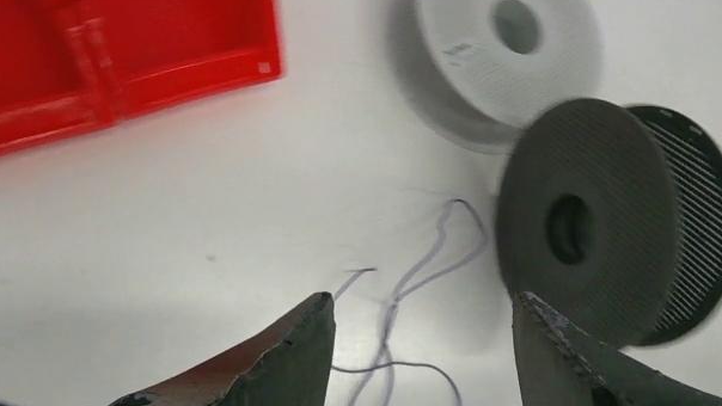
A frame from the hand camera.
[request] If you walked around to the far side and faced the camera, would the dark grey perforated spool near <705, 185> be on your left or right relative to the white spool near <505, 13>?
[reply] Left.
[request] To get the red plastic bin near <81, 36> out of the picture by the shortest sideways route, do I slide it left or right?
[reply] Left.
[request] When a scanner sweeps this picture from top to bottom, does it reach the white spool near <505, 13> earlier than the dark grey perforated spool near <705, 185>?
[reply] Yes.
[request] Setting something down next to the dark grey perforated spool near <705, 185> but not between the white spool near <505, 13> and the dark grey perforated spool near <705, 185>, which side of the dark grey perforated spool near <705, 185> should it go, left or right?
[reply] Right.
